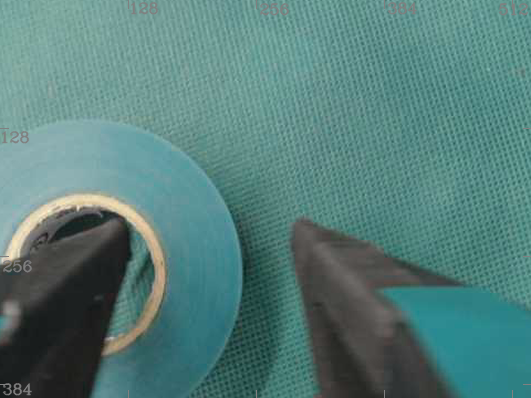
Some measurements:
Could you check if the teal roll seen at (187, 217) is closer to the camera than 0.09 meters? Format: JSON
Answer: {"result": false}
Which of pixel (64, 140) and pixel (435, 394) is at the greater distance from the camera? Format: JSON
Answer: {"result": "pixel (64, 140)"}
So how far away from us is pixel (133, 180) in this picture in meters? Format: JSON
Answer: {"result_m": 0.162}
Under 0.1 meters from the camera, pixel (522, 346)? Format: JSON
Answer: {"result": true}
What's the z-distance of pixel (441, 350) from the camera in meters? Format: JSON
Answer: {"result_m": 0.082}
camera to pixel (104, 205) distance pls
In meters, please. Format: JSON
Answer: {"result_m": 0.161}
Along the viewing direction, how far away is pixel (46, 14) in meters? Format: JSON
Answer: {"result_m": 0.185}
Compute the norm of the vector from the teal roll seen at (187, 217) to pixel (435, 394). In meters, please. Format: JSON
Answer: {"result_m": 0.093}
